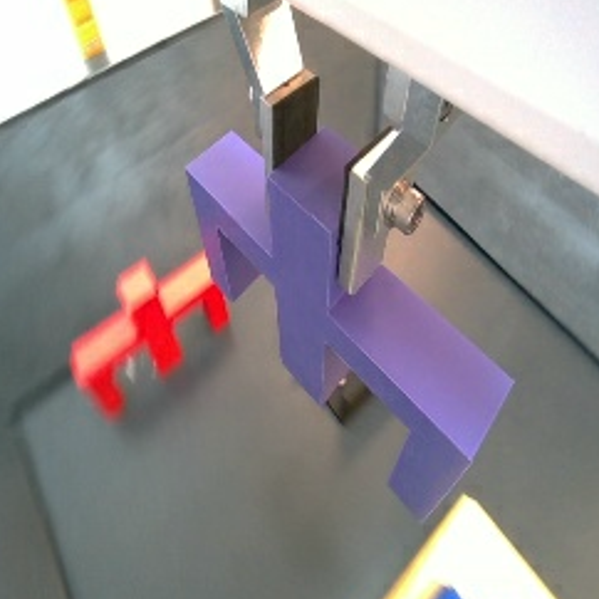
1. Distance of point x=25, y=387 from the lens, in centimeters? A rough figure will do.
42 cm
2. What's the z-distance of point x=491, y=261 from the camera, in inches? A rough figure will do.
20 in
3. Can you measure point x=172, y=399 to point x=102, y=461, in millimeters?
82 mm
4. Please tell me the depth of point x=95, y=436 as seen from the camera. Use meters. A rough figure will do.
0.41 m
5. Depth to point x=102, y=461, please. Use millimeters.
394 mm
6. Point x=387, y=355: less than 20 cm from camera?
yes
